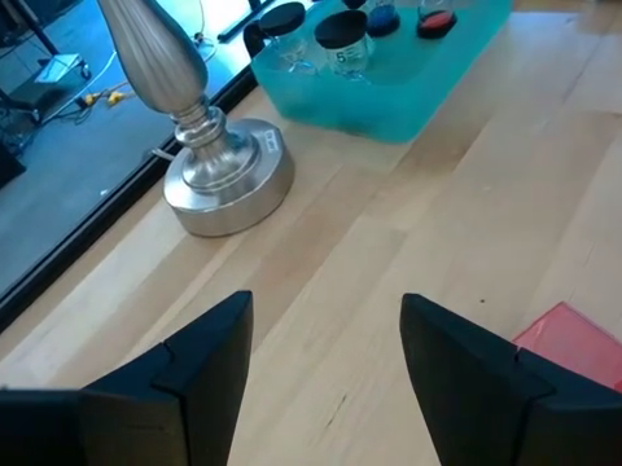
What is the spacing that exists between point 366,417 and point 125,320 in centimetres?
22.1

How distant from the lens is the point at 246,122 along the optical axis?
16.65 inches

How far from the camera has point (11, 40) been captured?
325.8cm

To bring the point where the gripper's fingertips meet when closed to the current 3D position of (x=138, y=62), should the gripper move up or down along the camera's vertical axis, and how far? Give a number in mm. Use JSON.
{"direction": "up", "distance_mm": 145}

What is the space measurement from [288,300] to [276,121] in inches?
9.43

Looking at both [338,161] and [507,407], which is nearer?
[507,407]

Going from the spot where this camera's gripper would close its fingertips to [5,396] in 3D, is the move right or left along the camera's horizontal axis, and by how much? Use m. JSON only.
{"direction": "left", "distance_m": 0.029}

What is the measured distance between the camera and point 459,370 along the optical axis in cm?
7.7

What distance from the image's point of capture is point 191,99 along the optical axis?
32.6 cm

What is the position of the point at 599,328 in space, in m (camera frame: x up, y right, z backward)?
(-0.050, 0.151, -0.228)

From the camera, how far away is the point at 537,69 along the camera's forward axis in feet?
1.34

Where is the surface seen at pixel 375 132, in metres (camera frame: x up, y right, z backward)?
(0.096, 0.060, -0.405)

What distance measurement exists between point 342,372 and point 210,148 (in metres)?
0.22

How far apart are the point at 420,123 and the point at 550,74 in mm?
129

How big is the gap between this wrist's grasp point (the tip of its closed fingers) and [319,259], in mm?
229

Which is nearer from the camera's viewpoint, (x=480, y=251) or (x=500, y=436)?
(x=500, y=436)

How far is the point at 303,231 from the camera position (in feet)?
1.19

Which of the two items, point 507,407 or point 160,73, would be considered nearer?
point 507,407

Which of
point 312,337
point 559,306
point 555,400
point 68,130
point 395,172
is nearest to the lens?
point 555,400

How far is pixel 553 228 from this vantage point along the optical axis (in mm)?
300

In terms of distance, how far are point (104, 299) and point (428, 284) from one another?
28.5 centimetres

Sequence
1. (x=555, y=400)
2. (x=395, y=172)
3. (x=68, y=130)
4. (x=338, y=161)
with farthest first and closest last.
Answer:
(x=68, y=130)
(x=338, y=161)
(x=395, y=172)
(x=555, y=400)

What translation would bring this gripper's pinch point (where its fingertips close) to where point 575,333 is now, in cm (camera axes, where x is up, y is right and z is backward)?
(-3.3, 13.6, -11.9)

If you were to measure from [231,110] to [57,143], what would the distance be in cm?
256.1

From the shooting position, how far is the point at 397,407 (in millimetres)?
253

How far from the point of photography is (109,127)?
8.120 ft

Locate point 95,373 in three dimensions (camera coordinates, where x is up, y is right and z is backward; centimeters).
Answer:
(-11.4, -17.5, -32.7)
